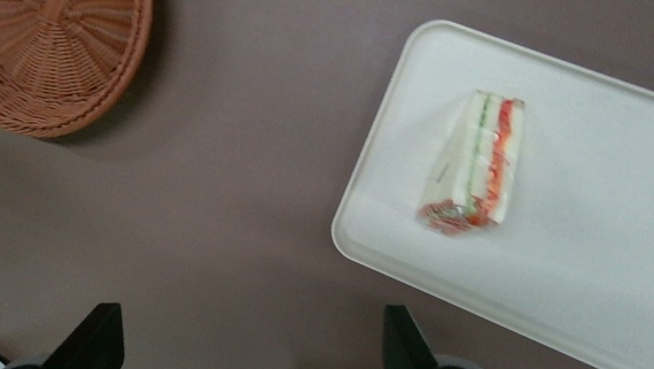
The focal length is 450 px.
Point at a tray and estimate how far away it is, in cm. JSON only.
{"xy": [563, 275], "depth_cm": 44.8}
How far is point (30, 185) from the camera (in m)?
0.579
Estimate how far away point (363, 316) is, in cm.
50.0
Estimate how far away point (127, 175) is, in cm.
54.5
